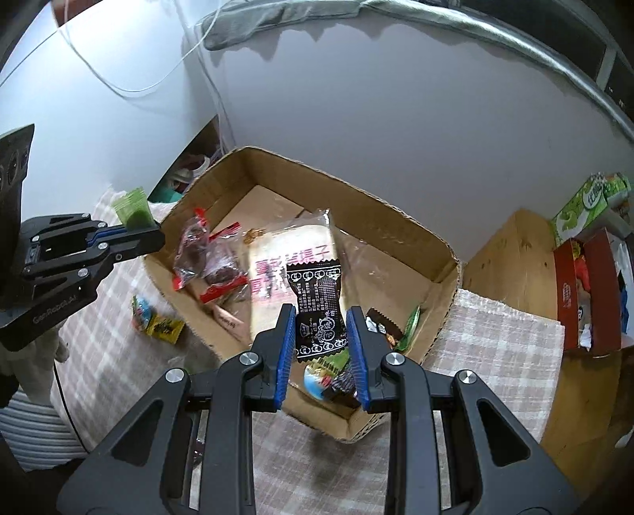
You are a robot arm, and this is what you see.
Q: Checking: how far is the spot at (396, 300) from my camera right now? [millimetres] No need to be exact. Leave out the unit.
A: 215
Q: Based on this photo, what's the distance between the spot at (388, 245) and the spot at (271, 249)? [millimetres] No need to be exact. Leave out the unit.
A: 108
Q: Tell me the distance from the camera to the spot at (309, 395). [millimetres] No need to be exact. Leave out the unit.
A: 179
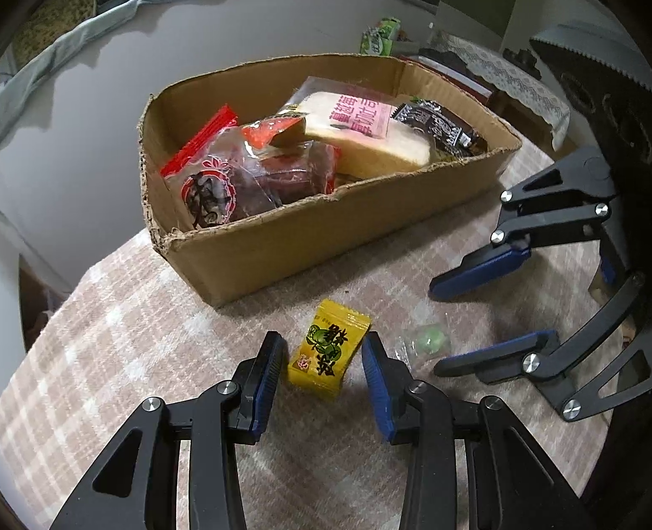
Q: Checking: how far is the spot at (443, 88) from my camera right now? [millimetres] No need to be exact. Leave out the unit.
A: 194
Q: Based on this photo, what's the distance between the spot at (112, 316) and the spot at (439, 370)? [millimetres] No need to be exact. Leave out the unit.
A: 185
Q: Tell me the distance from the camera to the spot at (149, 375). [millimetres] No need to be exact. Leave out the unit.
A: 104
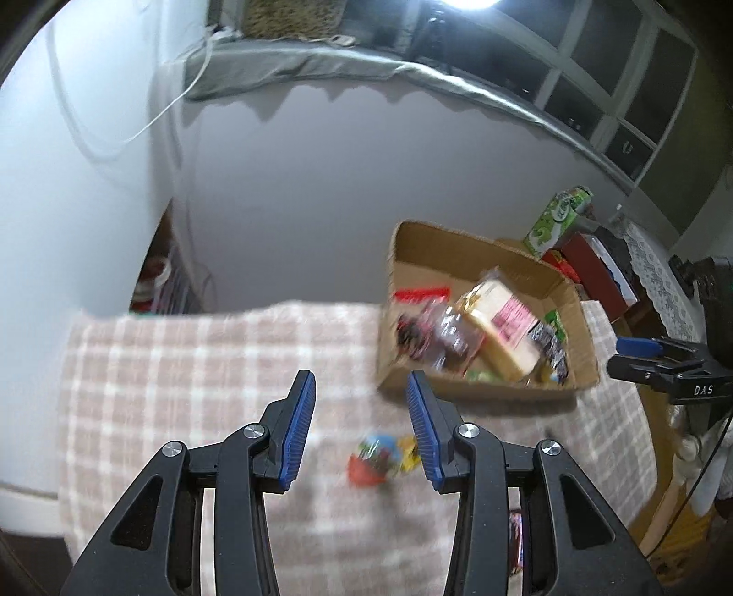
Q: Checking: how far is the spot at (213, 237) from my camera right now? [millimetres] No need to be exact. Leave out the unit.
A: 652
Q: Based on this photo, what's the distance between the spot at (338, 444) and the spot at (330, 506)? [millimetres] No need to be exact. Leave out the unit.
A: 54
Q: Tell me the distance from the camera to the spot at (538, 459). [millimetres] No need to be exact. Leave out the unit.
A: 61
